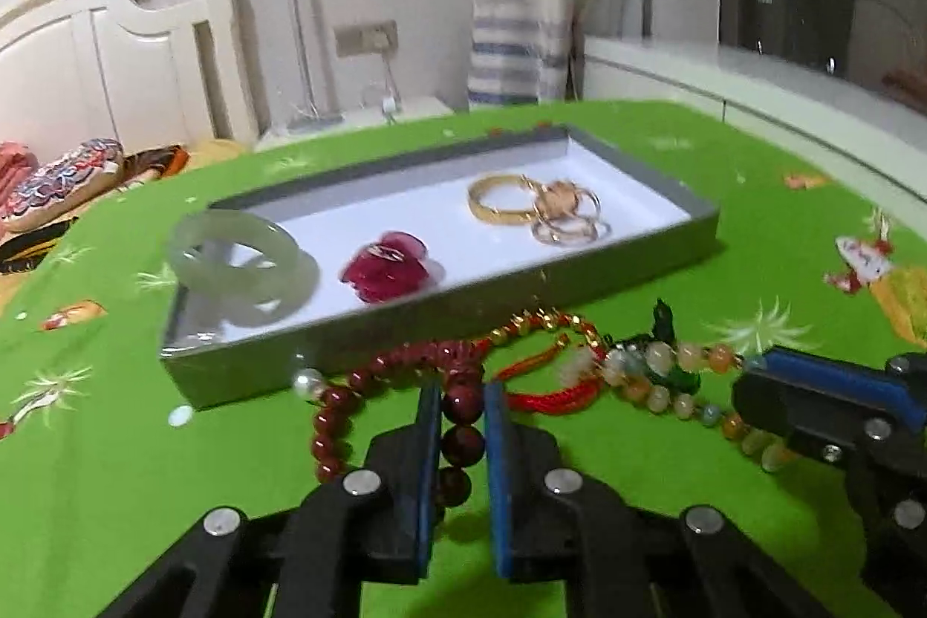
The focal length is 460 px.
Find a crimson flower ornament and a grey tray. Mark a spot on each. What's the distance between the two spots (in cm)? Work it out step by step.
Crimson flower ornament: at (391, 266), depth ≈ 22.0 cm
Grey tray: at (466, 307), depth ≈ 19.6 cm
Gap in the image plane ≈ 4.0 cm
Depth gap = 22.0 − 19.6 = 2.4 cm
Distance = √(gap in the image plane² + depth gap²) = √(4.0² + 2.4²) = 4.7 cm
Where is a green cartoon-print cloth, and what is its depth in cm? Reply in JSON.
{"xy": [94, 463], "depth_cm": 14.8}
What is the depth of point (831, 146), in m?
0.34
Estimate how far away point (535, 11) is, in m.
0.90
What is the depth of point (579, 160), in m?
0.36
